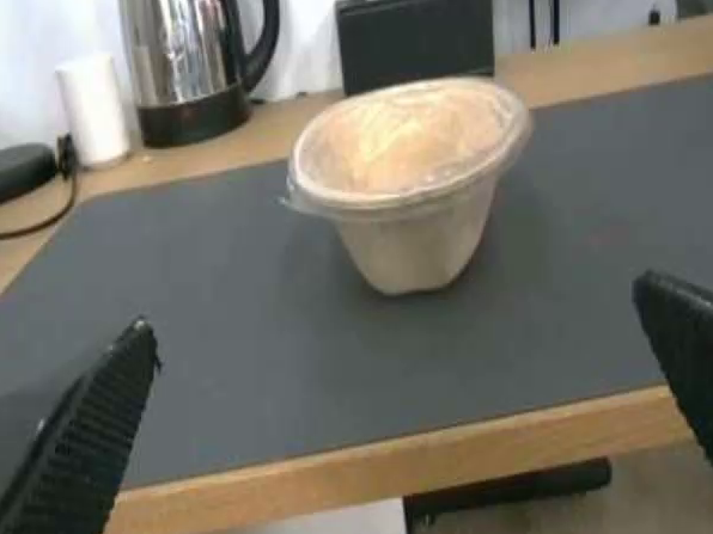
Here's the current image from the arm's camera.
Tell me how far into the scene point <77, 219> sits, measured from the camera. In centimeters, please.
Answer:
Approximately 55.3 centimeters.
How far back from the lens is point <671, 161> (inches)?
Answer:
Approximately 16.9 inches.
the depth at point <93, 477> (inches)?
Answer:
Approximately 3.8 inches.
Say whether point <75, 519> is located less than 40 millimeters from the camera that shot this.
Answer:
No.
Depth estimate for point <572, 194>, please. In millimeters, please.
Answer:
Approximately 412 millimeters.
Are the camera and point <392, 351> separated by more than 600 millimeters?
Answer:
No.
